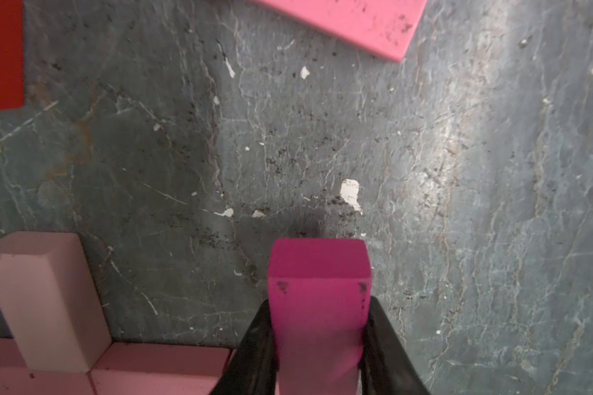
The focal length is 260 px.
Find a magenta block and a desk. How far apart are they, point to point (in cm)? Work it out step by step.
Magenta block: pixel (320, 308), depth ≈ 7.2 cm
Desk: pixel (473, 187), depth ≈ 10.0 cm
Offset in the image plane ≈ 6.6 cm
Depth offset = 10.0 − 7.2 = 2.8 cm
Distance = √(offset in the image plane² + depth offset²) = √(6.6² + 2.8²) = 7.2 cm
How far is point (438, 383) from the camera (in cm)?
13.3
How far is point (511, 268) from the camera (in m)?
0.110
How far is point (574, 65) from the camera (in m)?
0.086
